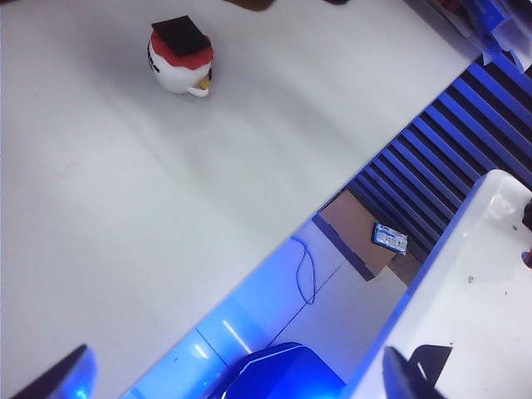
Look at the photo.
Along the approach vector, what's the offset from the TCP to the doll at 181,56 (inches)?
Close to 10.2 in.
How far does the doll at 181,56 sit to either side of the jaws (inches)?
2.6 in left.
